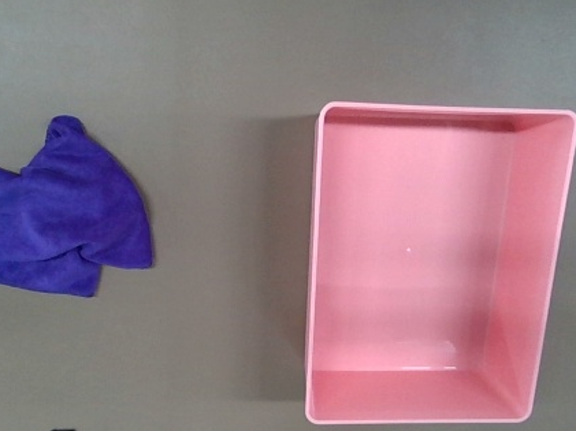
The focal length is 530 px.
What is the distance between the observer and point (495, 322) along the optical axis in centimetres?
61.4

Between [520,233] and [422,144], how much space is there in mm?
142

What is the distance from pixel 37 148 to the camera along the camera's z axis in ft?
1.809

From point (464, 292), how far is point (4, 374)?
0.543 metres

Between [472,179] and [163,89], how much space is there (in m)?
0.347

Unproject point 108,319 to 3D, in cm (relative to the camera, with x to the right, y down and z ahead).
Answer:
(-20.4, 11.9, 59.1)

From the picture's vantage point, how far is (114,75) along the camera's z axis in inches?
21.42

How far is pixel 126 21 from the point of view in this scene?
535mm

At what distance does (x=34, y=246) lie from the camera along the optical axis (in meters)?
0.542

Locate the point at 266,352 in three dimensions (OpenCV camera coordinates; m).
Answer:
(-0.026, 0.161, 0.612)

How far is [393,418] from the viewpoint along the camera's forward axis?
53.6cm

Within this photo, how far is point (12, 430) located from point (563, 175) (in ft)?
2.181

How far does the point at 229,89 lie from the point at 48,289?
29.3 cm

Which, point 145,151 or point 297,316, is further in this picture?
point 297,316

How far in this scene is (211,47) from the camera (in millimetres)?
546

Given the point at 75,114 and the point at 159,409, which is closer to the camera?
the point at 75,114

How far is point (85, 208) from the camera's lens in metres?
0.534

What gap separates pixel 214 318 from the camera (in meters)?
0.600

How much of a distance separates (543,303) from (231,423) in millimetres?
376

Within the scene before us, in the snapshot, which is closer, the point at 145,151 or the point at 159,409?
the point at 145,151

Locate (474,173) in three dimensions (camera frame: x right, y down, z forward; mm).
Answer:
(204, -46, 591)
